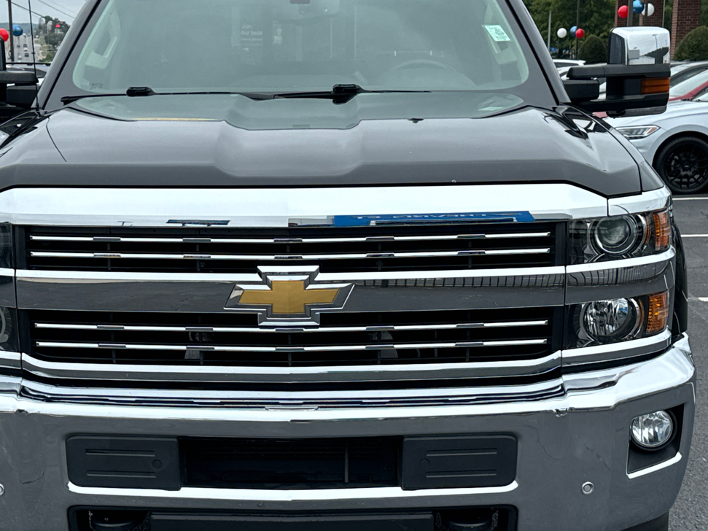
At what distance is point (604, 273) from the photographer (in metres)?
2.81

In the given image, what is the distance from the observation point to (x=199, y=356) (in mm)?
2756

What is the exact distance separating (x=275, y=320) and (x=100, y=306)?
0.41 metres

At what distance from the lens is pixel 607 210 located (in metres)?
2.80

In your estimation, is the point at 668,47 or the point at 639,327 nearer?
the point at 639,327

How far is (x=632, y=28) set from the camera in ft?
15.4

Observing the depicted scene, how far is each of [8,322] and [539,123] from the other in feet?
4.98

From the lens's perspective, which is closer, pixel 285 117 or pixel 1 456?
pixel 1 456

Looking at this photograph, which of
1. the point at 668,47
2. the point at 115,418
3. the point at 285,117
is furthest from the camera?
the point at 668,47

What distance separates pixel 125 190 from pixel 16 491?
76cm

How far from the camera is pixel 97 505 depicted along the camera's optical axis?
2.72 meters

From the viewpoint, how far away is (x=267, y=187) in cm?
272

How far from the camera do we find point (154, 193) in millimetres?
2710

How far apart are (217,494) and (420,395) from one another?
527mm

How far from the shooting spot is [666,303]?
2.96 m

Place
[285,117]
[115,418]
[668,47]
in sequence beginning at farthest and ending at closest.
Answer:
[668,47], [285,117], [115,418]

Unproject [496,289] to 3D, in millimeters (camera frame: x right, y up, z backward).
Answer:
(331, -58, -2766)

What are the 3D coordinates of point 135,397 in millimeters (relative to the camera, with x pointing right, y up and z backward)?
(-512, -309, -2732)

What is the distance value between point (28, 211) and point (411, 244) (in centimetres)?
89

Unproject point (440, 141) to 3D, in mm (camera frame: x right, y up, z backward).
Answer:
(217, 314, -3001)

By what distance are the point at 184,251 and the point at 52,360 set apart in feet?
1.42

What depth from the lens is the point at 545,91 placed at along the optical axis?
3975mm
